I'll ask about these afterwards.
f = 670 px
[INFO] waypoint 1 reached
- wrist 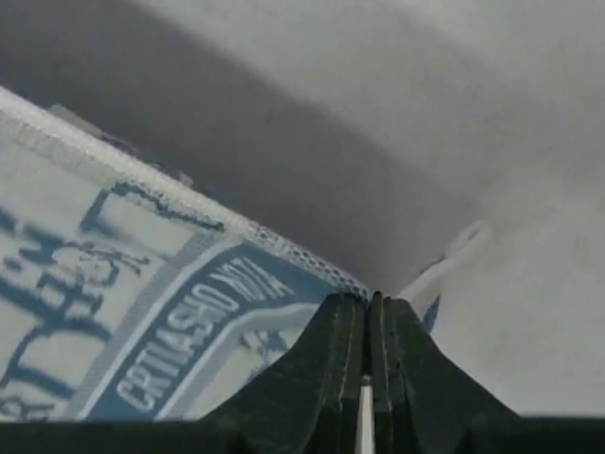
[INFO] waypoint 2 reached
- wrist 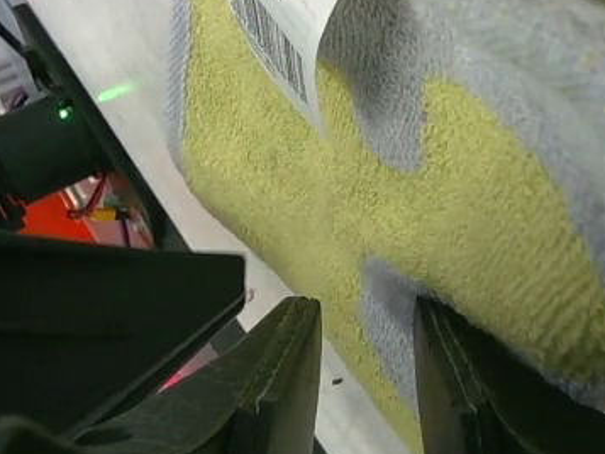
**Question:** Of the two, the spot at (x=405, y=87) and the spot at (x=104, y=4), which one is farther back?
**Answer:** The spot at (x=104, y=4)

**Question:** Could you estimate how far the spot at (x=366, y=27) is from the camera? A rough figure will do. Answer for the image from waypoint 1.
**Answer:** 205 mm

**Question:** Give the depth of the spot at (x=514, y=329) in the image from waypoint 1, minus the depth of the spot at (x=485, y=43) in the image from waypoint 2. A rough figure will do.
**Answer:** 173 mm

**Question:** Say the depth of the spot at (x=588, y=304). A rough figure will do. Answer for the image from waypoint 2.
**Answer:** 85 mm

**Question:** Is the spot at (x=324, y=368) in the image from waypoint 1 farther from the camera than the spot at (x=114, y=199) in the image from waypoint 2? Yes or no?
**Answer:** No

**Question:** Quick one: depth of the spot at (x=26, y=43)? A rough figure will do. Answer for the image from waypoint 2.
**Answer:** 509 mm

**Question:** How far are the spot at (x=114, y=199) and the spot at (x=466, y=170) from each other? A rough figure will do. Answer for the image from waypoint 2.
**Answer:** 440 mm

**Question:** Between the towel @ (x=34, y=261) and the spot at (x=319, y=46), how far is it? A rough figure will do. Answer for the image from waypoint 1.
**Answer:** 138 mm

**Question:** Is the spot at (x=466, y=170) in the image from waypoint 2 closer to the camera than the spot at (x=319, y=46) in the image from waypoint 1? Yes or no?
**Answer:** Yes

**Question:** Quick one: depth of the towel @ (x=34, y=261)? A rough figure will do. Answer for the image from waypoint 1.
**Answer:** 264 mm

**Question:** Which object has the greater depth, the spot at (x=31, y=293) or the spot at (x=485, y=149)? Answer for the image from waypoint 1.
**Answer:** The spot at (x=31, y=293)

